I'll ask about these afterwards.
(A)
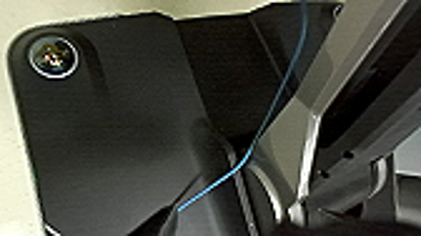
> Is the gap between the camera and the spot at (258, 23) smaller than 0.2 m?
No.
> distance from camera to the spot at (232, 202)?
0.296 m.
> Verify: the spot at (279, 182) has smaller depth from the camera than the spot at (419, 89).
No.
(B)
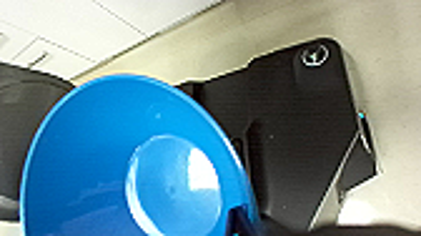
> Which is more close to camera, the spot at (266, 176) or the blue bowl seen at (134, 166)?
The blue bowl seen at (134, 166).
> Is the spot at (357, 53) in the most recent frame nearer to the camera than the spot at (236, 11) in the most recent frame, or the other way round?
The spot at (357, 53) in the most recent frame.
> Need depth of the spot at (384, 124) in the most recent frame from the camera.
0.657 m.
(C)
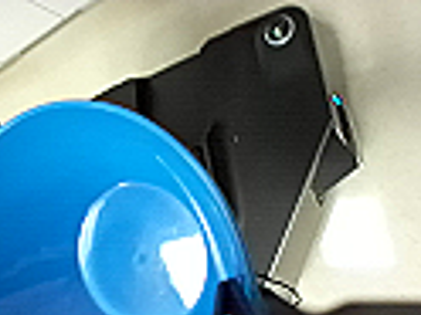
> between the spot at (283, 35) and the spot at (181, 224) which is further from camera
The spot at (283, 35).
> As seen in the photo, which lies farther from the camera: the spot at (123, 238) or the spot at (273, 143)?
The spot at (273, 143).
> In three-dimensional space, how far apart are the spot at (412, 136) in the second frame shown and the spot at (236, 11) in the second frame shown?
0.801 m.
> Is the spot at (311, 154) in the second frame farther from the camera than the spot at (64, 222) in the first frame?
Yes.
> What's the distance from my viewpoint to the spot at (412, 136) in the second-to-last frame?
0.620 m.
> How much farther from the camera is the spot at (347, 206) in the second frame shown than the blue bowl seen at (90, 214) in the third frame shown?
0.459 m.
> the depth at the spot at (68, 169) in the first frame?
0.273 m.
